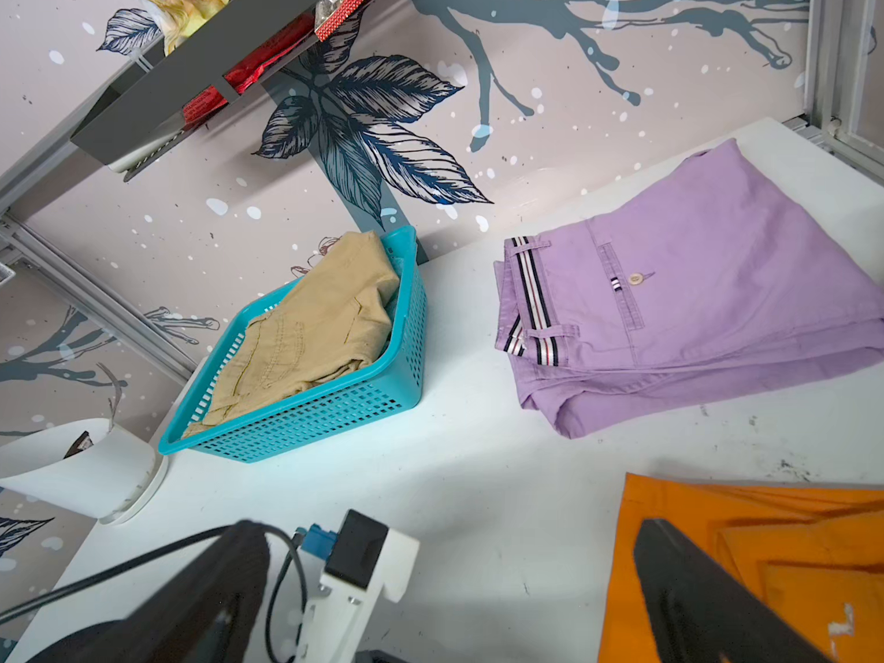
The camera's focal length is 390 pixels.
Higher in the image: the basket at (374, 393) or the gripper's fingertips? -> the basket at (374, 393)
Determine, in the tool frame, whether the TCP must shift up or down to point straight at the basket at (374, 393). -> down
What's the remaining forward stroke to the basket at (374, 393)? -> 27.8 cm
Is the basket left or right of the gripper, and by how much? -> left 7.9 cm
